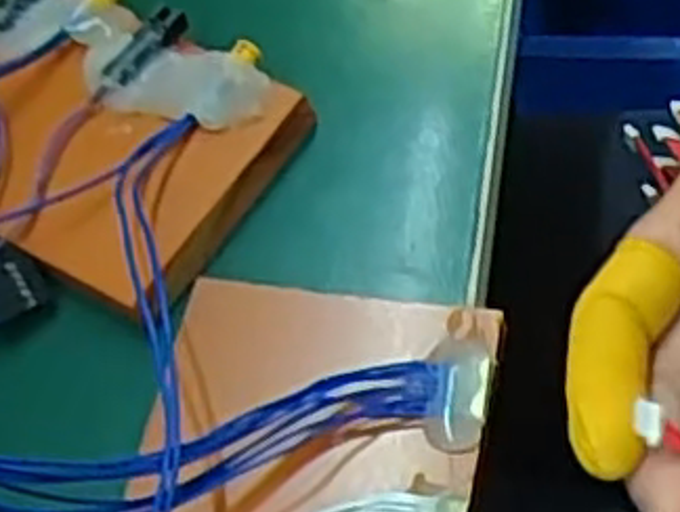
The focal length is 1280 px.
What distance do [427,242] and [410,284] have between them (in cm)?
1.3

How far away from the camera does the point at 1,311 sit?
0.32 meters

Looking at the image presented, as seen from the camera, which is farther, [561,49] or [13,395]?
[561,49]

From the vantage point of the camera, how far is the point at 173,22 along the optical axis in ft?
1.13

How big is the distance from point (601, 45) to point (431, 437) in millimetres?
454

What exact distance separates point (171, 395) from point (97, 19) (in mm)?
128

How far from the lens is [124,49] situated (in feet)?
1.13

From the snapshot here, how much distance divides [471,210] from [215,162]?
6.6cm

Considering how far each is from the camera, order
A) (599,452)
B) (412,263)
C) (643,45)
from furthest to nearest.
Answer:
(643,45)
(412,263)
(599,452)

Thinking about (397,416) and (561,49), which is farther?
(561,49)

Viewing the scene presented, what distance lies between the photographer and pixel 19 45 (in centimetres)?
35.5

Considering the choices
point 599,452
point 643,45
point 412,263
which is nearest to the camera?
point 599,452

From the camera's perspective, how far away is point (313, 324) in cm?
30.3

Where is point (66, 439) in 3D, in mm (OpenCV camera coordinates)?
(-64, 43, 317)

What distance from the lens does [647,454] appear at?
10.35 inches

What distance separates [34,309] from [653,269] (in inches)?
5.88

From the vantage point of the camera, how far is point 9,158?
1.117 ft

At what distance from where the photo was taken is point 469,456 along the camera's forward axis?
27.4 centimetres

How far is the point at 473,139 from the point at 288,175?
4.9 cm

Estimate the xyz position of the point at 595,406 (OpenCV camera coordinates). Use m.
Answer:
(0.054, 0.032, 0.269)

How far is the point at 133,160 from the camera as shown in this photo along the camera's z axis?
12.78 inches

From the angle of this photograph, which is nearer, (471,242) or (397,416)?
(397,416)

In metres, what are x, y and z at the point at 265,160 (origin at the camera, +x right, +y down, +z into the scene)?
(-0.019, -0.024, 0.328)
